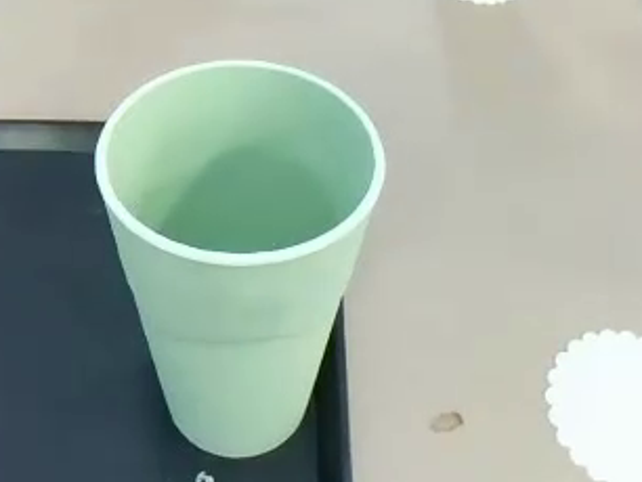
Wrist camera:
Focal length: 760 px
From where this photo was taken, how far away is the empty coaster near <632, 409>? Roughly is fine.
36 centimeters.

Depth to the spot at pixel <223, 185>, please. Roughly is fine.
29 centimeters.

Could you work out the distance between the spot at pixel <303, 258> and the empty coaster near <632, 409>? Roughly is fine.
25 centimeters.

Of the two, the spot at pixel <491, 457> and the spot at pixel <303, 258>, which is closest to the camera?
The spot at pixel <303, 258>.

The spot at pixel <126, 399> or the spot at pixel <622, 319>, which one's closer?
The spot at pixel <126, 399>.

